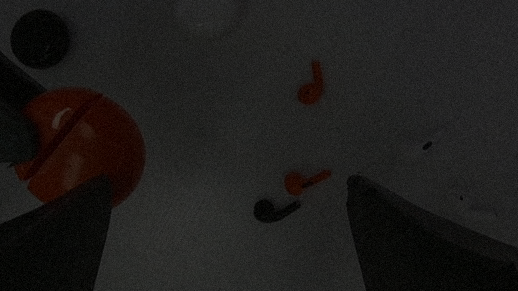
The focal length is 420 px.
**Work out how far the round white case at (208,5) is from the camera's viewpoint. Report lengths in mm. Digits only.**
300

